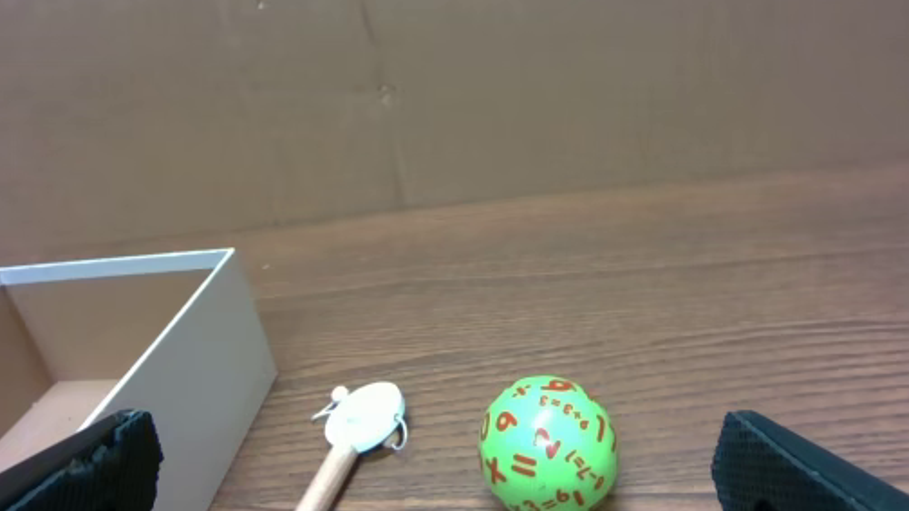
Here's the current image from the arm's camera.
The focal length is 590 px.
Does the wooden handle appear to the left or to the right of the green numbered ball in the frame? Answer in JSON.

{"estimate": "left"}

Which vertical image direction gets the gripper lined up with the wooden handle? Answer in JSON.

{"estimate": "down"}

